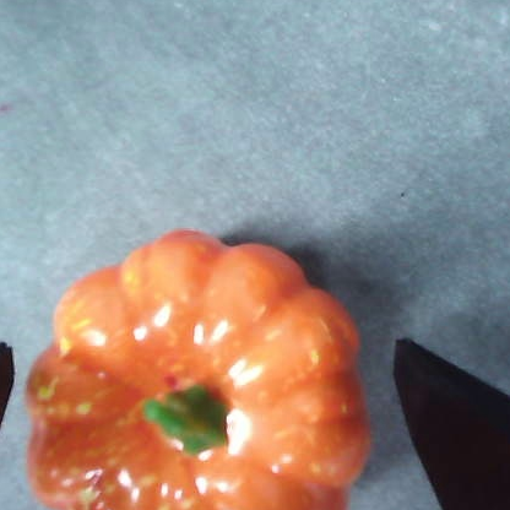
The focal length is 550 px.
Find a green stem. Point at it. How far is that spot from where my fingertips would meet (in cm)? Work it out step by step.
Where the fingertips would meet: pixel (207, 359), depth ≈ 12.3 cm
Green stem: pixel (189, 414), depth ≈ 10.9 cm
Ahead = object depth - fingertip depth = 10.9 - 12.3 = -1.4 cm
Right of the fingertips ≈ -0.4 cm
Down from the fingertips ≈ 0.7 cm
Total distance = sqrt(ahead^2 + right^2 + down^2) = sqrt((-1.4)^2 + (-0.4)^2 + 0.7^2) = 1.6 cm
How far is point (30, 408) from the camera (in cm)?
11.9
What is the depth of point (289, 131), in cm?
17.2
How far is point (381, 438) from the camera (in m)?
0.16
